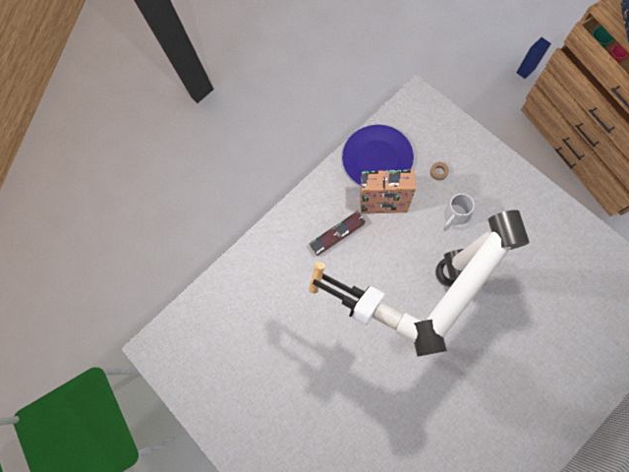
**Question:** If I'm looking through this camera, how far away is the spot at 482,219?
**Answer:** 1.54 meters

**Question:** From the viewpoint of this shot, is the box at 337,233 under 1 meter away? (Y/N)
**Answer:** N

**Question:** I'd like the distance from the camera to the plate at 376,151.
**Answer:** 1.63 meters

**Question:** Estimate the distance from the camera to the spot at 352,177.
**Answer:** 1.59 meters

